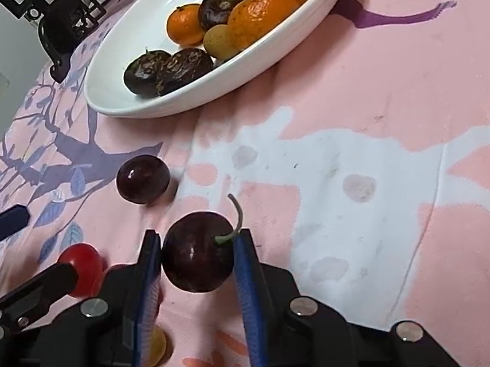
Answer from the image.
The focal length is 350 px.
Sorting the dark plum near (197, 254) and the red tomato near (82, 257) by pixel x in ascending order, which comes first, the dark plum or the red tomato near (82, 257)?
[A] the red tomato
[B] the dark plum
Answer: [A]
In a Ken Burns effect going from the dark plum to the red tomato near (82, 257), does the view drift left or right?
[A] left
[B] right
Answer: [A]
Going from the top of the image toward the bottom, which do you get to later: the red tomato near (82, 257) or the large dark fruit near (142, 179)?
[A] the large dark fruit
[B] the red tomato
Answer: [B]
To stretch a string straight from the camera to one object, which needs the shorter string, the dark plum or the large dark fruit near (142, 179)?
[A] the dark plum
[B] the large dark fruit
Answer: [A]
